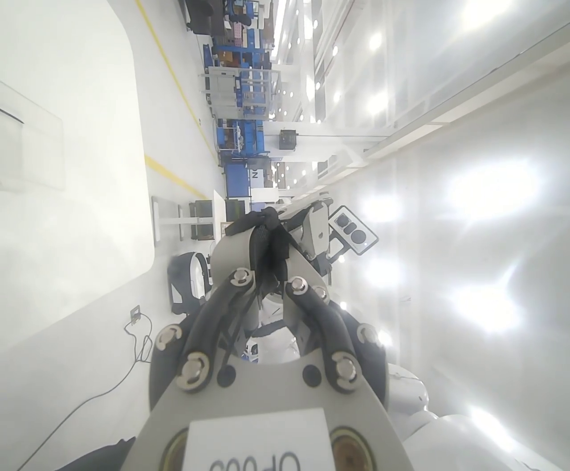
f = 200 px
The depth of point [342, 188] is nine hundred sixty-seven centimetres.
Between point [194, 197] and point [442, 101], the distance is six hundred forty-one centimetres.
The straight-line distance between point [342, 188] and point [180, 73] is eight hundred twenty-four centimetres.
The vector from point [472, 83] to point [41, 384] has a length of seven hundred forty-five centimetres.
